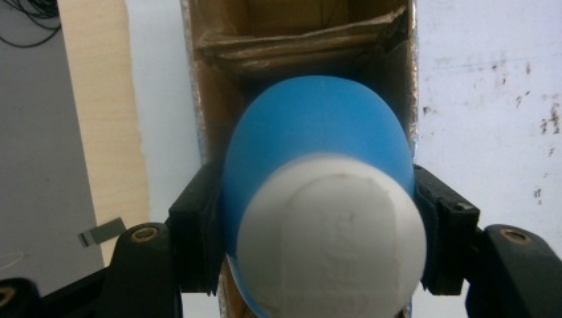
The camera depth at the white cap at x=332, y=239 is 59 mm.
The real-world distance between the white cap at x=332, y=239 and point x=180, y=215 is approximately 37 mm.
The distance between the lens and point x=534, y=68 is 279 mm.
Of point x=143, y=101 and point x=361, y=74, the one in front from the camera's view is point x=361, y=74.
Point x=52, y=239 lies at roughly 1096 mm from the camera.
Point x=180, y=215 appears at a camera distance of 71 mm.
Between point x=432, y=211 and point x=28, y=248, the lens is nearest to point x=432, y=211.
